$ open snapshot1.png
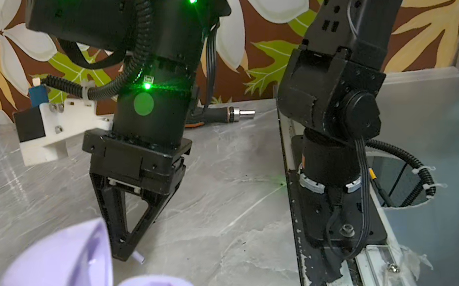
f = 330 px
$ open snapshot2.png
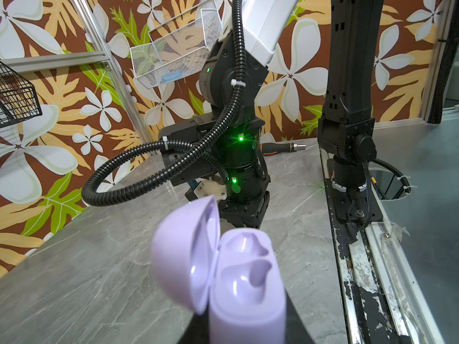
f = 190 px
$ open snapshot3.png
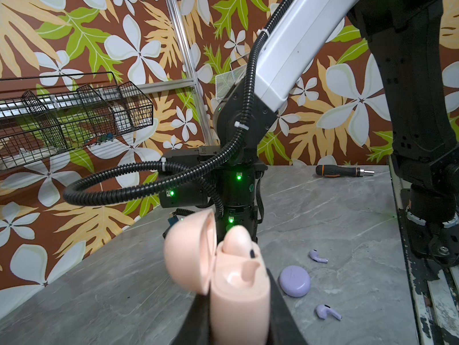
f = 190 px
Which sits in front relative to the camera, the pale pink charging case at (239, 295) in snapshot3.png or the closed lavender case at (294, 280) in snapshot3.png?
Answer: The pale pink charging case.
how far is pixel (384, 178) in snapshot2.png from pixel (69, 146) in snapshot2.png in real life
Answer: 87.7 centimeters.
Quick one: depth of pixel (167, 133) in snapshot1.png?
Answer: 23.7 centimeters.
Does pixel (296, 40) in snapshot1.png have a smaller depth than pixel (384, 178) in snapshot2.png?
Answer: No.
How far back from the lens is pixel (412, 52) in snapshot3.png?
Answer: 22.4 centimeters.
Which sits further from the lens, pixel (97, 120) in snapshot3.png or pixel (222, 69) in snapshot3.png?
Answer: Pixel (222, 69) in snapshot3.png.
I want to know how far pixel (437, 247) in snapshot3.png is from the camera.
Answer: 30.2 centimeters.
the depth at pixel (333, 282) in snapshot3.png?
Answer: 31.2 centimeters.
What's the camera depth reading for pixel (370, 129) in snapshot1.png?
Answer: 36.6 centimeters.
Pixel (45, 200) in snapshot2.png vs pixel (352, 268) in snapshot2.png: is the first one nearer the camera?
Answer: No.
